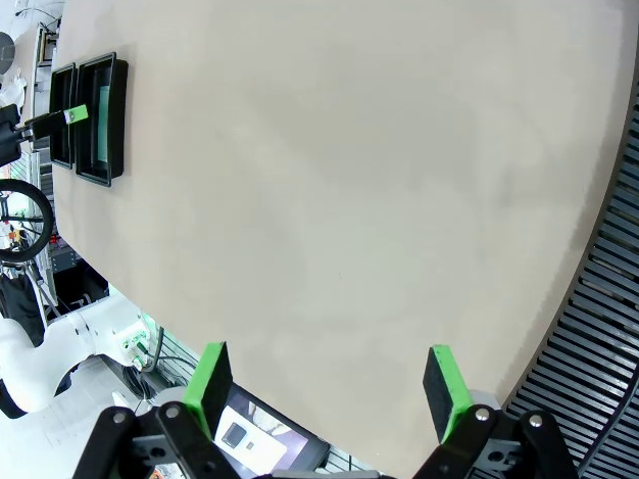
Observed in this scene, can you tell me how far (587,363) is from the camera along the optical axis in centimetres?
19.1

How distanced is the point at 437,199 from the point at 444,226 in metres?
0.020

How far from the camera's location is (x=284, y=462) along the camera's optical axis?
0.548 m

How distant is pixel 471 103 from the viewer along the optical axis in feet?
0.714

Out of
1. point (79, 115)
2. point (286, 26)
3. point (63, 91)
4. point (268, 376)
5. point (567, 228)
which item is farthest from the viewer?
point (63, 91)

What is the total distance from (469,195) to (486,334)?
4.10 inches

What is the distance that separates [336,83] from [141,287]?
426 millimetres

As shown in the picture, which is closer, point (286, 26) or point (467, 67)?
point (467, 67)

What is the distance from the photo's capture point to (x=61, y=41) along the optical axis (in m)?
0.551

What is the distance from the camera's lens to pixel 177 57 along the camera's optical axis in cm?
36.0

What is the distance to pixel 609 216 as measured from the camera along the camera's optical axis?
16.6 cm

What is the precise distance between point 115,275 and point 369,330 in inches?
18.58

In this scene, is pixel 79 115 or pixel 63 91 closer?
pixel 79 115

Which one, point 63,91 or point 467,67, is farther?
point 63,91

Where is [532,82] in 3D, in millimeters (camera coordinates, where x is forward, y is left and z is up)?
(191, -136, 102)

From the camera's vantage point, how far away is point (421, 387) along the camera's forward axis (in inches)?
11.31

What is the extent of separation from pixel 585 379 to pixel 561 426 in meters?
0.046

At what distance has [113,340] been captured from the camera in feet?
2.428

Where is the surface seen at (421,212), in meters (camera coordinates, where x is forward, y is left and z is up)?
(0.256, -0.073, 0.019)

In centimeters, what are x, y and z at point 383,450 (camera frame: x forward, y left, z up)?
(32.7, -6.5, -21.6)

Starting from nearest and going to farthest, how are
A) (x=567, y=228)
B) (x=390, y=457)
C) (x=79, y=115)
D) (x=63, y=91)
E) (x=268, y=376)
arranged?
(x=567, y=228)
(x=390, y=457)
(x=268, y=376)
(x=79, y=115)
(x=63, y=91)

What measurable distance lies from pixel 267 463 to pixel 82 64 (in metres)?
0.728

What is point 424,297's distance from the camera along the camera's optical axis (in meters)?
0.269
